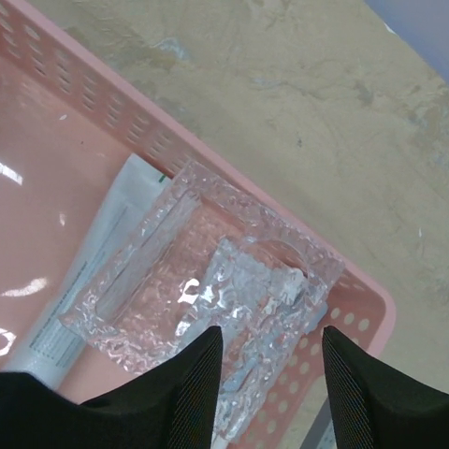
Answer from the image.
<question>The pink lattice plastic basket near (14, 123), left or right of the fingertips, and how much?
[A] 0.15 meters to the left
[B] 0.15 meters to the right</question>
<answer>[A] 0.15 meters to the left</answer>
<question>With 0.07 meters more along my pointing direction, would I still be short of the pink lattice plastic basket?
[A] Yes
[B] No</question>
<answer>[A] Yes</answer>
